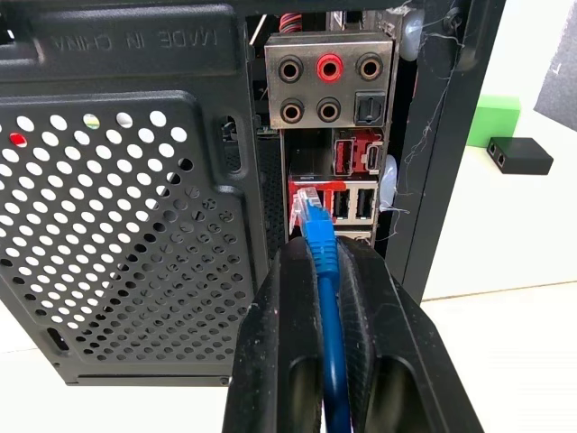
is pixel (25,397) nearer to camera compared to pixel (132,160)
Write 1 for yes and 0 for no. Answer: 0
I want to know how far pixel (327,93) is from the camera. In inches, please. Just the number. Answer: 4.3
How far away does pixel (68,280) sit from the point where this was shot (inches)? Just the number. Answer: 6.0
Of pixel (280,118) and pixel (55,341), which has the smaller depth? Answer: pixel (280,118)
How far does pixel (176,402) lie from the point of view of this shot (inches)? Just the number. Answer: 7.7
